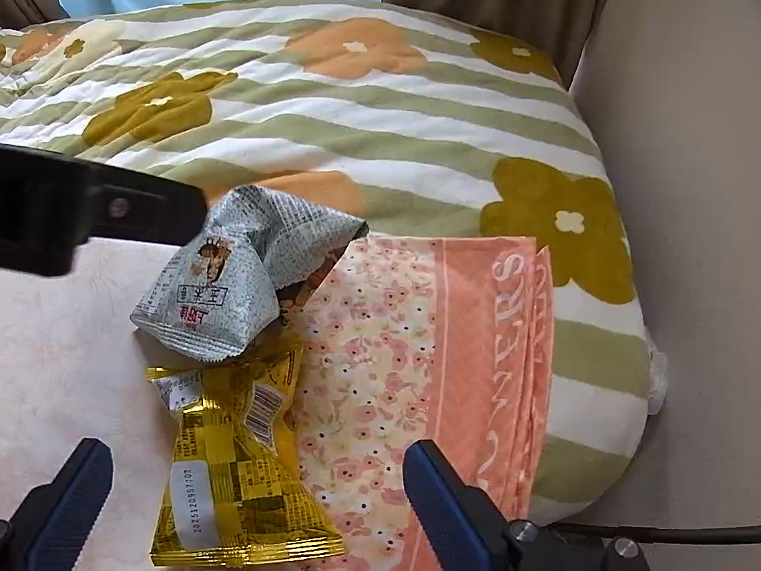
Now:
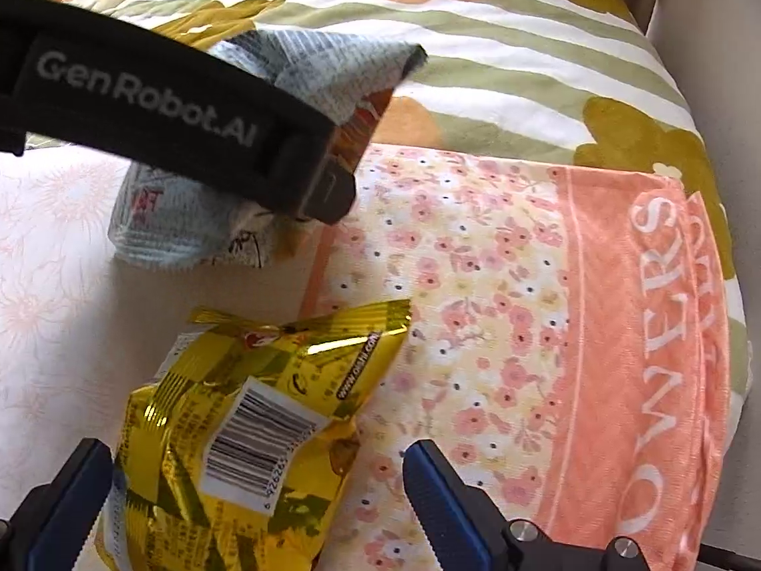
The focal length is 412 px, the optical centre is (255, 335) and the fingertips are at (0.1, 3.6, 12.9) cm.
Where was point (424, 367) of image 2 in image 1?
[333, 380]
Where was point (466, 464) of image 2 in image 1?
[364, 440]
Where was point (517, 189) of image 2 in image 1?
[403, 258]
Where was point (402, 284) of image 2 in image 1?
[318, 329]
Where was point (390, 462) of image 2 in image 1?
[314, 440]
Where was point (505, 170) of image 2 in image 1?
[397, 245]
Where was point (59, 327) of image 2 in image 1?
[80, 362]
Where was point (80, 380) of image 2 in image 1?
[102, 400]
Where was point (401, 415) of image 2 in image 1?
[319, 411]
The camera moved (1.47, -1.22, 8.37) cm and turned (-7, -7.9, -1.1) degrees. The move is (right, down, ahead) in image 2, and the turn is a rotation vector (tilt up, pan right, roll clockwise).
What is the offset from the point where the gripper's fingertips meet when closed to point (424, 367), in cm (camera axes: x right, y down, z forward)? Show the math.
In image 1: (333, 380)
Lens distortion: small
Without the rotation = (333, 380) rotated by (7, 7.9, 1.1) degrees = (393, 332)
Shift in y = 332 − 367 = -35 px
Pixels from centre = 332 − 335 = -3 px
Depth = (focal length × move down − pixels from centre × move ahead) ÷ shift = (412 × (-1.22) − (-3) × 8.37) ÷ (-35) = (-502.64 − (-25.11)) ÷ (-35) = -477.53 ÷ (-35) = 13.6 cm
Right of the camera ≈ 6.0 cm
Down from the camera ≈ 1.1 cm
Offset = (right, down, depth) − fingertips = (6.0, 1.1, 13.6) − (0.1, 3.6, 12.9) = (5.9, -2.5, 0.7) cm
Would the fingertips close on that exact spot? no
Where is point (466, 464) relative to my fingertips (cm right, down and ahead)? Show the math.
In image 1: (364, 440)
Lens distortion: too large to triangulate
Estimated depth ≈ 12.2 cm
Right of the camera ≈ 7.2 cm
Down from the camera ≈ 4.4 cm
Offset = (right, down, depth) − fingertips = (7.2, 4.4, 12.2) − (0.1, 3.6, 12.9) = (7.1, 0.8, -0.7) cm
Would the fingertips close on that exact spot? no
